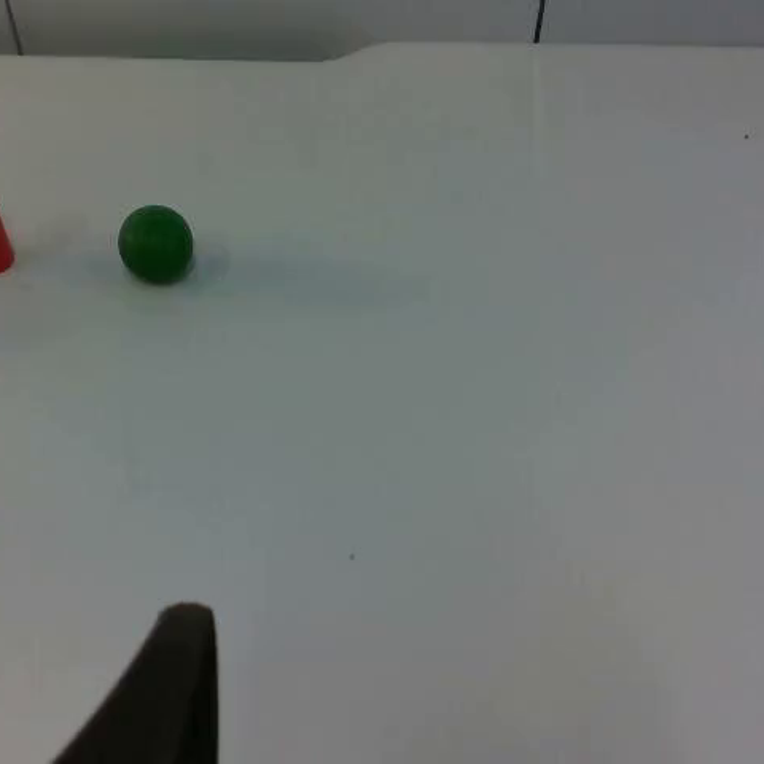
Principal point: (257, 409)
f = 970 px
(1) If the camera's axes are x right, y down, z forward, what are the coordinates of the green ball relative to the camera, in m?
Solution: (-0.058, -0.098, 0.553)
